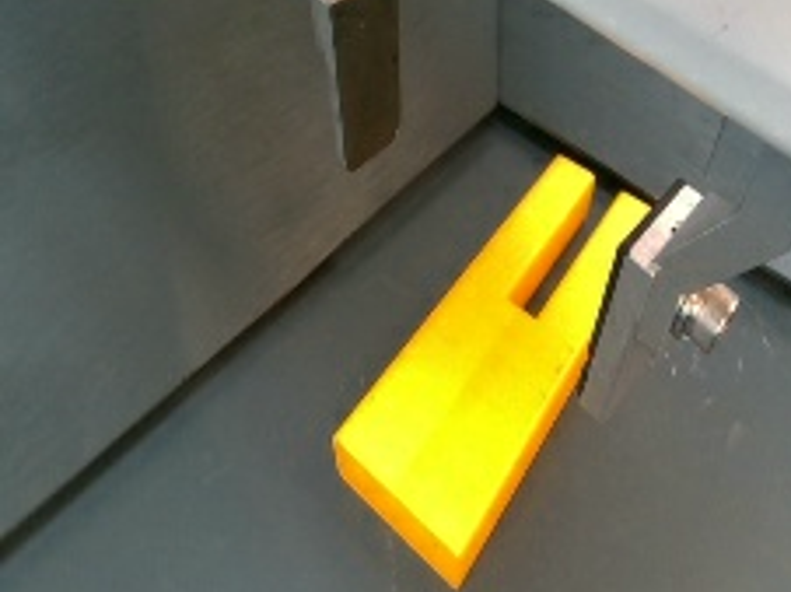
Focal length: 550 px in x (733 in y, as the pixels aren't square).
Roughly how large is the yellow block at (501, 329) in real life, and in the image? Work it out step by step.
Real size ~ 14.9 cm
Edges: (391, 522), (590, 176)
Size in pixels = sqrt((590 - 391)**2 + (522 - 176)**2) = 399 px
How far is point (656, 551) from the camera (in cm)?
18.4
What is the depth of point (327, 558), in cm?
18.1
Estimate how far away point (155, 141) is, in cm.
19.8
